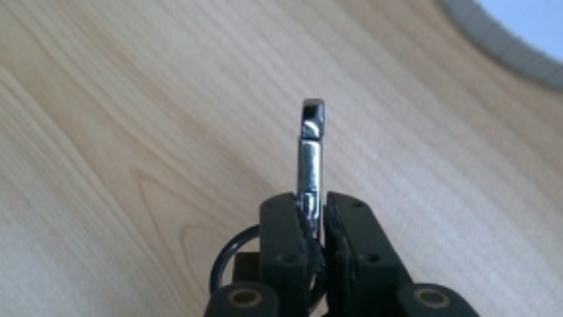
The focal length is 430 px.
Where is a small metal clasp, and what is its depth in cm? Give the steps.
Pixel: (310, 160)
Edges: (309, 227), (311, 99)
Size in pixels = √((311 - 309)² + (227 - 99)²) = 128 px
Real size ≈ 2.9 cm
Distance = focal length × real size / size in pixels = 430 × 2.9 / 128 = 9.7 cm
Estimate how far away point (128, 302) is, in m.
0.17
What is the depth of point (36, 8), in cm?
18.6
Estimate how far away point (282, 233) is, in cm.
8.8
